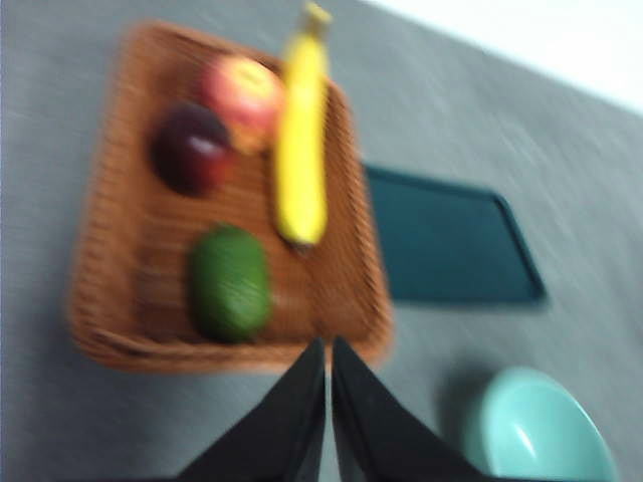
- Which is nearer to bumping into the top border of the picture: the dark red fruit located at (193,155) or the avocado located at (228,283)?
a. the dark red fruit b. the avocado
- a
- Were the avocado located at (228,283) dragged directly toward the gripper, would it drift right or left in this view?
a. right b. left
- a
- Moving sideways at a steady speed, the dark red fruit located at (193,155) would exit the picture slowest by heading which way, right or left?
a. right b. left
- a
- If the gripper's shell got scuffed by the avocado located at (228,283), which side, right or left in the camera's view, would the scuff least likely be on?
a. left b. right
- b
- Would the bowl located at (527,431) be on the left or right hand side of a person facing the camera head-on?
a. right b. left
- b
